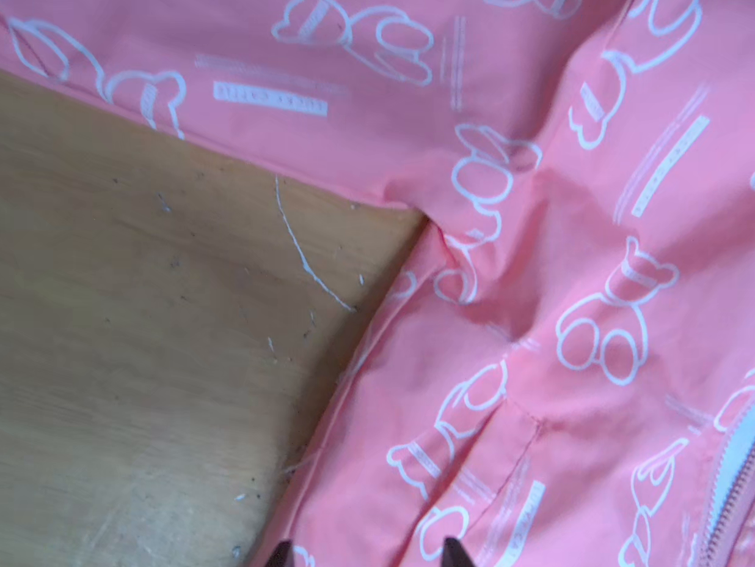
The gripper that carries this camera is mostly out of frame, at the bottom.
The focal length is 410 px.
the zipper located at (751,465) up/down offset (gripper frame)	down 0.065 metres
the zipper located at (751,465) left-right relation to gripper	right
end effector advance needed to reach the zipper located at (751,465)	0.090 metres
